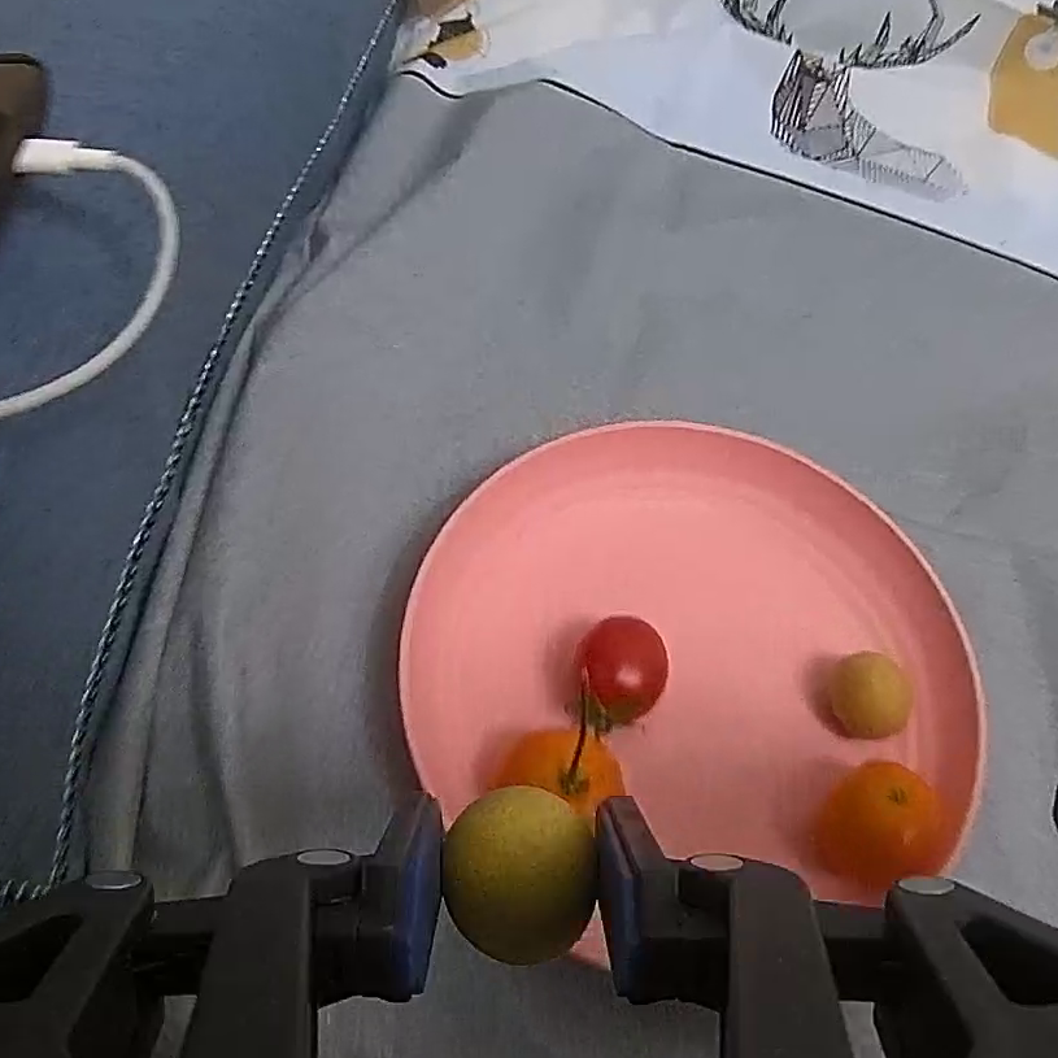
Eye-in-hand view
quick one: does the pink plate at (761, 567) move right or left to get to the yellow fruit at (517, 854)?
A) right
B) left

B

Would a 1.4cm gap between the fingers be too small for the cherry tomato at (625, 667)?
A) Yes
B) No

A

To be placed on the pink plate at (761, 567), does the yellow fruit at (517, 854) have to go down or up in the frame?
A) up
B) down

A

